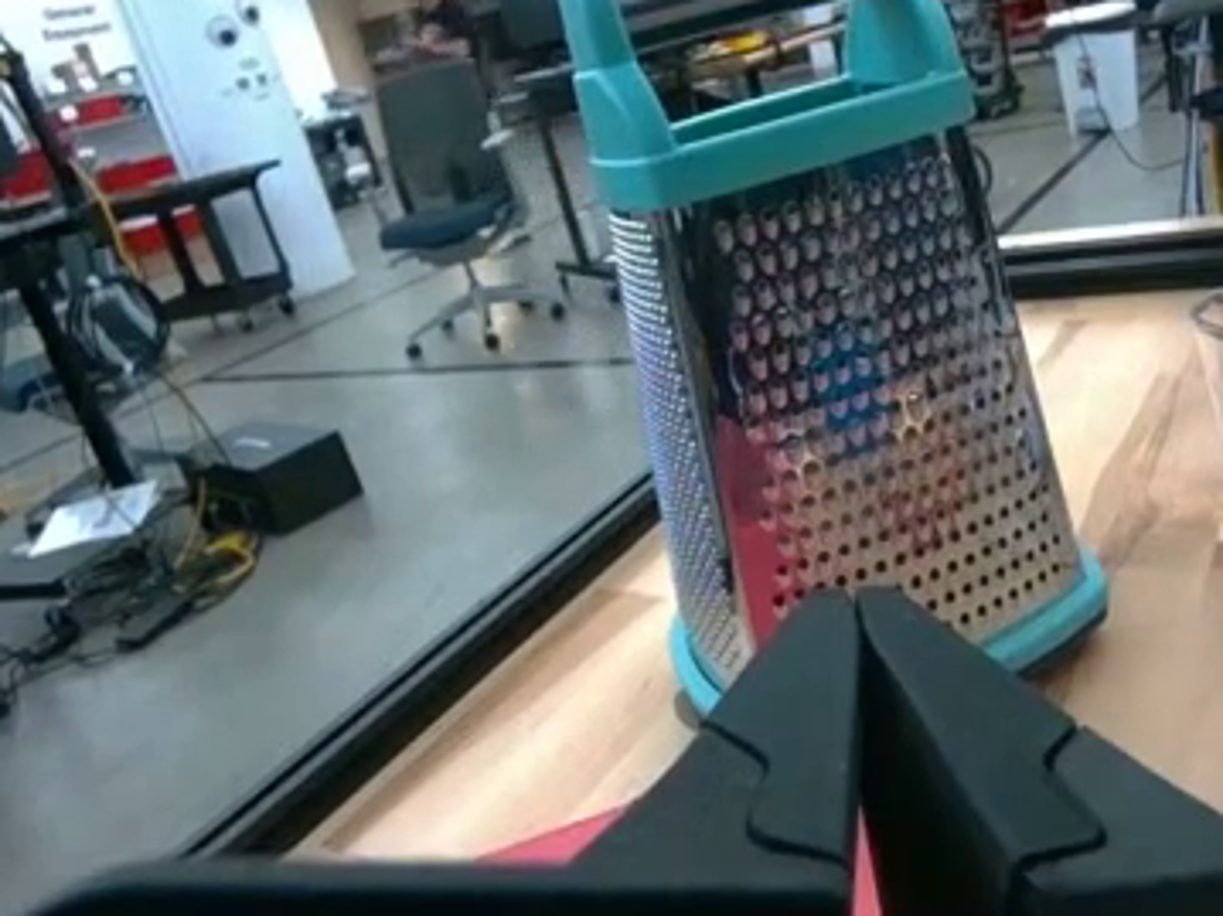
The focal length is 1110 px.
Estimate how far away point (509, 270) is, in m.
4.993
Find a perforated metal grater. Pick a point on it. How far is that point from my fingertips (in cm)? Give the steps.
Where the fingertips would meet: at (857, 628), depth ≈ 11.0 cm
Perforated metal grater: at (849, 440), depth ≈ 33.4 cm
Forward = object depth - fingertip depth = 33.4 - 11.0 = 22.4 cm
Right of the fingertips ≈ 1.9 cm
Down from the fingertips ≈ -1.7 cm
Total distance = sqrt(forward^2 + right^2 + down^2) = sqrt(22.4^2 + 1.9^2 + (-1.7)^2) = 22.5 cm
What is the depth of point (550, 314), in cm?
453.0
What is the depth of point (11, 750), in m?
2.253
